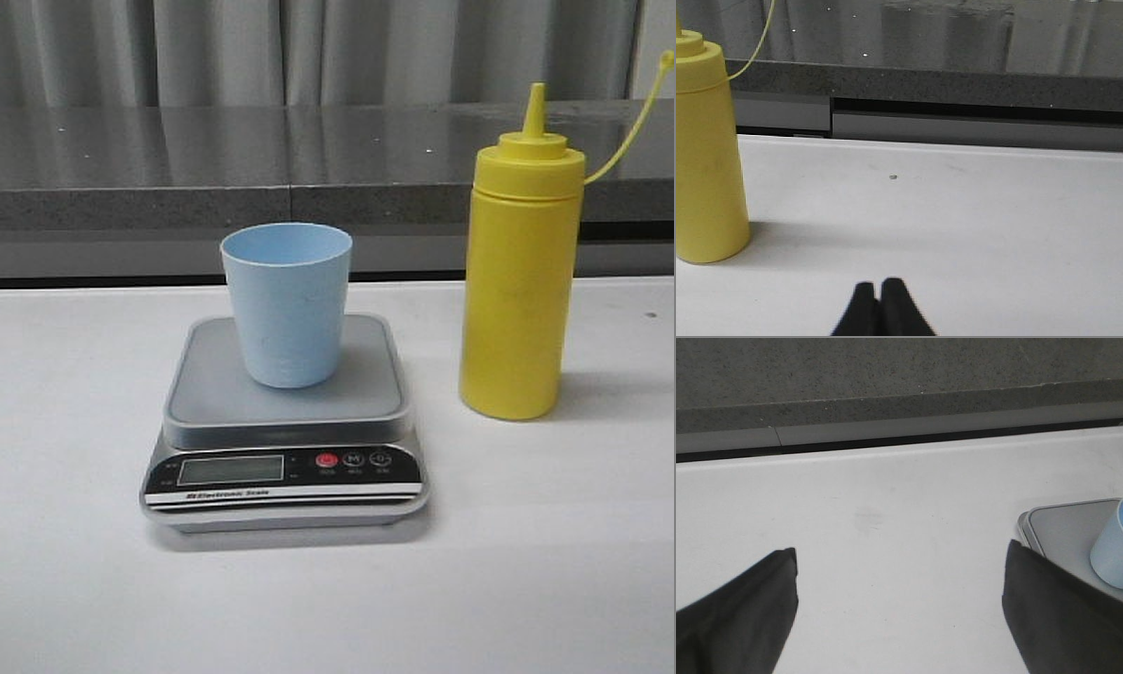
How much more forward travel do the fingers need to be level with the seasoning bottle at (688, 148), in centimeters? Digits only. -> 20.6
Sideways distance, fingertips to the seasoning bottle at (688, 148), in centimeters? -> 13.3 to the left
